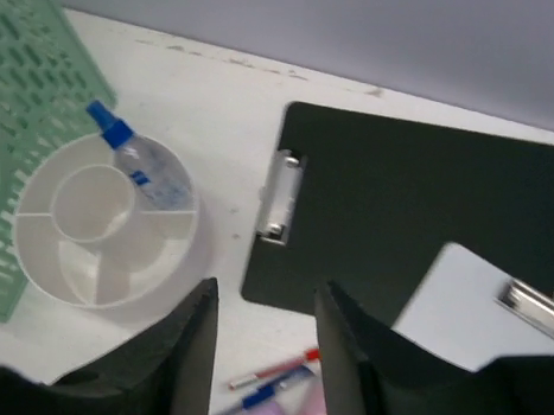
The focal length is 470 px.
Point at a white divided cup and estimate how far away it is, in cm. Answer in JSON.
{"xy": [95, 210], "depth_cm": 35.7}
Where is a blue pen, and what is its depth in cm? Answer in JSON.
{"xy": [301, 372], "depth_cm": 40.1}
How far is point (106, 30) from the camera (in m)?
0.546
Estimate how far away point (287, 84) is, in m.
0.506
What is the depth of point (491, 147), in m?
0.467
